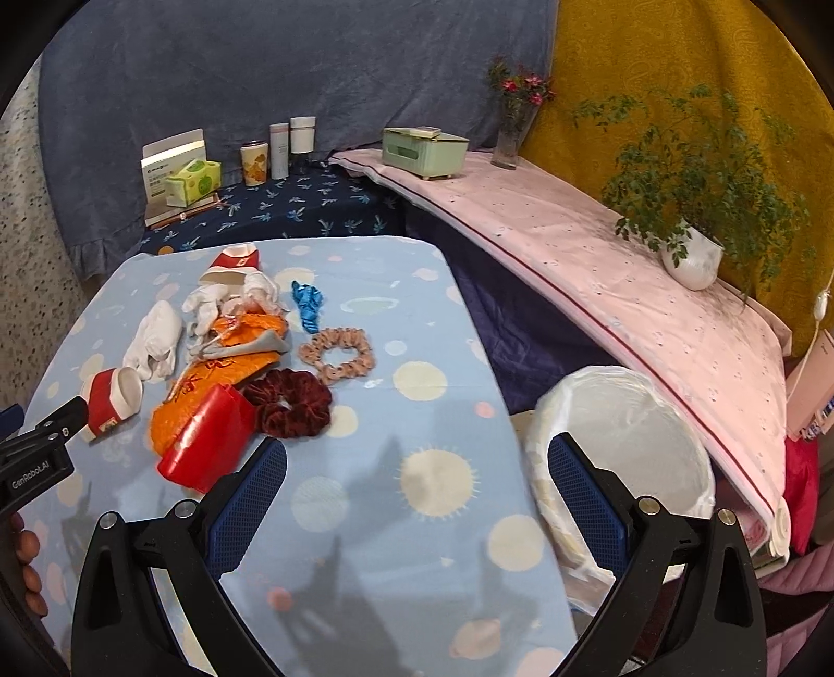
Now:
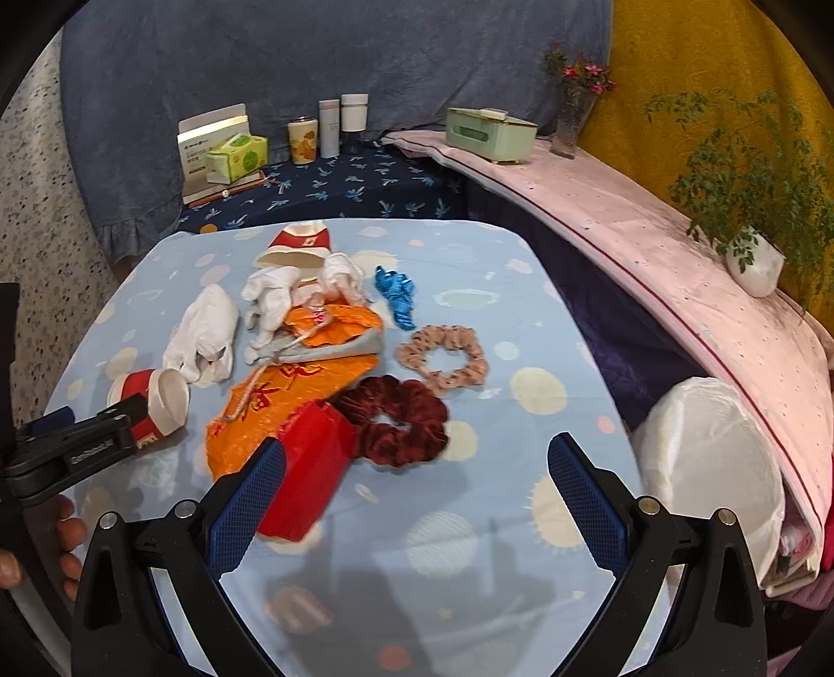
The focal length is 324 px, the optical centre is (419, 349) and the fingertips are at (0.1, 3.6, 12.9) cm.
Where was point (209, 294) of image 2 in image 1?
[159, 308]
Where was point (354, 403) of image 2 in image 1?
[257, 389]
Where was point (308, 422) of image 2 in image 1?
[215, 398]
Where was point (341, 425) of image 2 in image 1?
[242, 404]
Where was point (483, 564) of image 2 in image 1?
[355, 524]
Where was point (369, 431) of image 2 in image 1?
[265, 409]
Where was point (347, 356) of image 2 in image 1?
[253, 352]
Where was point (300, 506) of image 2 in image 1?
[208, 466]
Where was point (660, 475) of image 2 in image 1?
[537, 456]
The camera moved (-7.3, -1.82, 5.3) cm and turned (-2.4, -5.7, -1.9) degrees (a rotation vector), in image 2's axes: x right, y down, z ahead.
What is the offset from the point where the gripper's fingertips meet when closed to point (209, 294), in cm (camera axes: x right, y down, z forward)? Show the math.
In image 1: (159, 308)
Lens distortion: too large to triangulate
Estimated depth ≈ 26.3 cm
Right of the camera ≈ -20.3 cm
Down from the camera ≈ -5.4 cm
From the fingertips = (right, down, depth) - fingertips = (-20.3, -5.4, 26.3) - (0.1, 3.6, 12.9) = (-20.4, -9.0, 13.4) cm
If I closed now, would that point be between the fingertips? no
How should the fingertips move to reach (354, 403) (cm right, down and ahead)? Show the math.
In image 1: (257, 389)
Lens distortion: too large to triangulate
Estimated depth ≈ 22.2 cm
Right of the camera ≈ -4.6 cm
Down from the camera ≈ 3.8 cm
From the fingertips = (right, down, depth) - fingertips = (-4.6, 3.8, 22.2) - (0.1, 3.6, 12.9) = (-4.7, 0.2, 9.3) cm
If I closed now, would that point be between the fingertips? no
